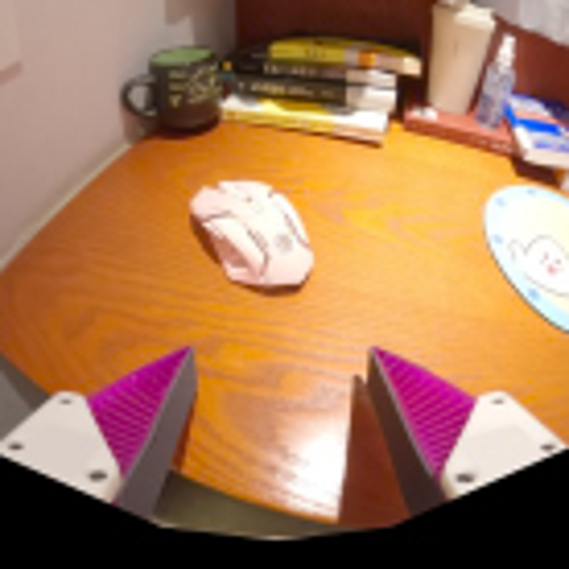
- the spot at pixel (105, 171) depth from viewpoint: 14.1 inches
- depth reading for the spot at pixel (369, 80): 15.1 inches
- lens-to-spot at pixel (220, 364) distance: 8.9 inches
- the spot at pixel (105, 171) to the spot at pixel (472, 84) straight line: 19.1 inches
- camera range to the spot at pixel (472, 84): 15.2 inches
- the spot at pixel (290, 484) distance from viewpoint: 7.0 inches
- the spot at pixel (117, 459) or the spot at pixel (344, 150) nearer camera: the spot at pixel (117, 459)
